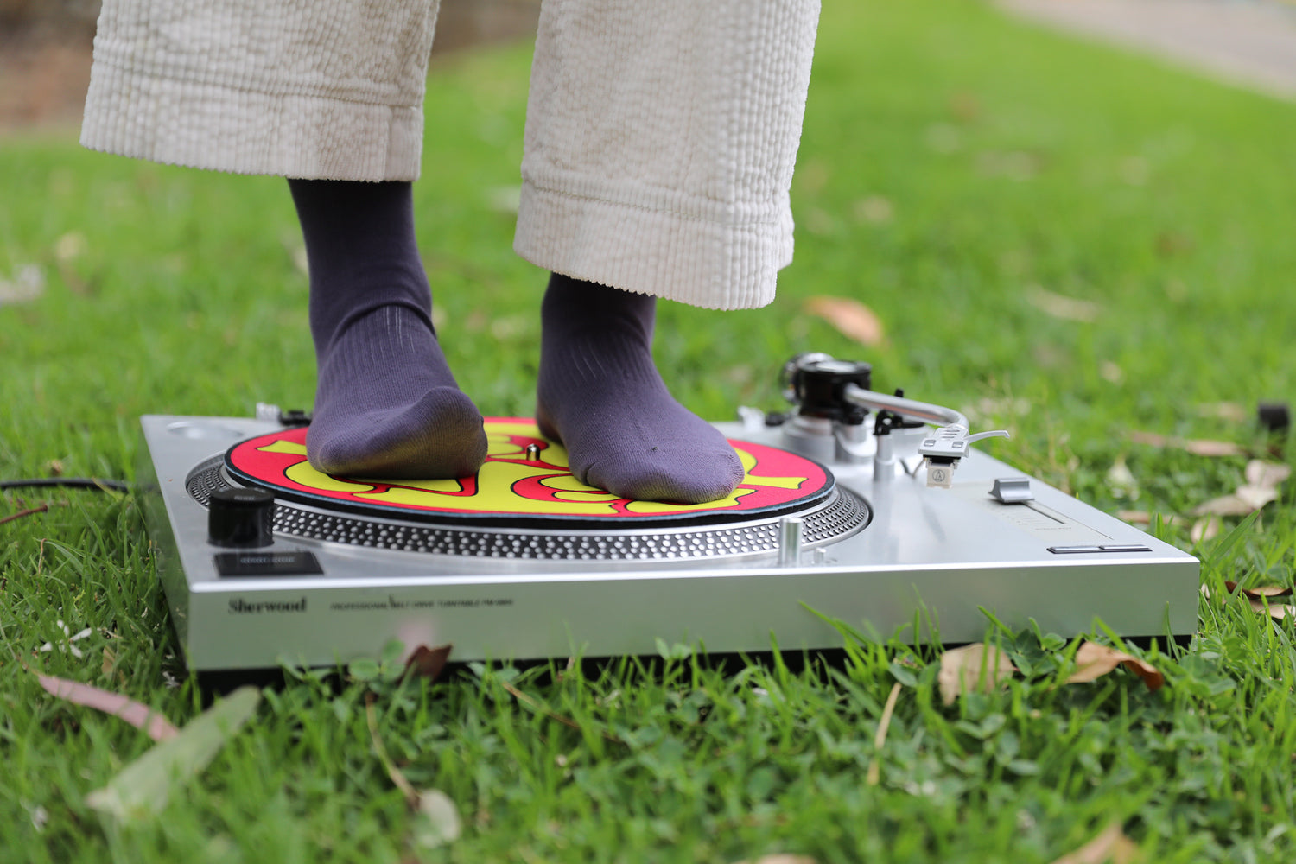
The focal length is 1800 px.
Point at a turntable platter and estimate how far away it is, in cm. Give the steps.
Position in the image: (536, 505)
Opposite edges: (188, 485), (867, 516)
Size in pixels = sqrt((867 - 188)**2 + (516 - 485)**2) = 680 px
Real size ~ 30.8 cm
Depth = focal length * real size / size in pixels = 1800 * 30.8 / 680 = 81.5 cm
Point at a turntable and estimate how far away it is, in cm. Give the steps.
Position in the image: (632, 557)
Opposite edges: (157, 542), (1191, 557)
Size in pixels = sqrt((1191 - 157)**2 + (557 - 542)**2) = 1034 px
Real size ~ 45.9 cm
Depth = focal length * real size / size in pixels = 1800 * 45.9 / 1034 = 79.9 cm
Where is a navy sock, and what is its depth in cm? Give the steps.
Position in the image: (378, 341)
Opposite edges: (339, 181), (409, 478)
Size in pixels = sqrt((409 - 339)**2 + (478 - 181)**2) = 305 px
Real size ~ 15.7 cm
Depth = focal length * real size / size in pixels = 1800 * 15.7 / 305 = 92.7 cm
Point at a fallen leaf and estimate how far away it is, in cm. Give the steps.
Position in the image: (174, 759)
Opposite edges: (103, 812), (259, 692)
Size in pixels = sqrt((259 - 103)**2 + (812 - 692)**2) = 197 px
Real size ~ 7.6 cm
Depth = focal length * real size / size in pixels = 1800 * 7.6 / 197 = 69.4 cm
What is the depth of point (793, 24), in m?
0.787
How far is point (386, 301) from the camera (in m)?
0.944
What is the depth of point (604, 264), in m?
0.811
